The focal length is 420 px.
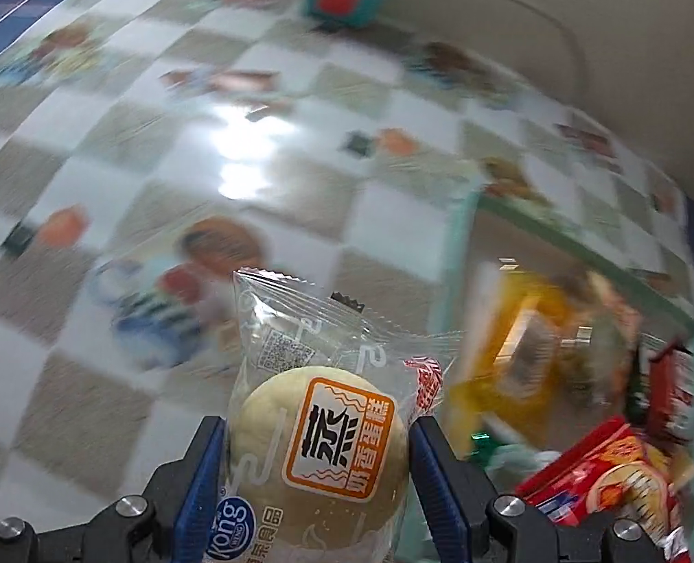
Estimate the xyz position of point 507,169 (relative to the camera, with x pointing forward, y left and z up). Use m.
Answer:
(0.340, -0.140, 0.099)

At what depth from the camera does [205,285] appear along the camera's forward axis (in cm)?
22.3

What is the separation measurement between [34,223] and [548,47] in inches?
20.61

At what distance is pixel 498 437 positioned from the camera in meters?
0.185

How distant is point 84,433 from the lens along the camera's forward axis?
0.170m

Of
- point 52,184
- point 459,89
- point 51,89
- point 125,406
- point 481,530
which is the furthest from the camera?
point 459,89

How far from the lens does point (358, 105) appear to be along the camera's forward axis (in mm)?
322

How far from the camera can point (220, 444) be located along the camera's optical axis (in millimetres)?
97

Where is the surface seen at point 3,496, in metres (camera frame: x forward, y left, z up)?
(0.139, 0.173, -0.105)

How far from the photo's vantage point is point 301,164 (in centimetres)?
27.9

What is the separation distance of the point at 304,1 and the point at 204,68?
15.1 cm

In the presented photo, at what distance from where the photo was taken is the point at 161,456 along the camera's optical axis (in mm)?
177

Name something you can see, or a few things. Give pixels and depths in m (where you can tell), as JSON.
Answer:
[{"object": "red packet", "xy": [606, 478], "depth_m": 0.129}, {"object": "checkered tablecloth", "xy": [43, 259], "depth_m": 0.201}, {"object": "clear-wrapped steamed cake", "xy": [318, 451]}]

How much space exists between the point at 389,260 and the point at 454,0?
33.9 cm

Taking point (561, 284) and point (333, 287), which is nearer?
point (333, 287)

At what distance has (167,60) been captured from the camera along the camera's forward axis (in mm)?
298

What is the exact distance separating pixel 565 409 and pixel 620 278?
12.7 centimetres

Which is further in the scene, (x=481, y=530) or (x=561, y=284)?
(x=561, y=284)
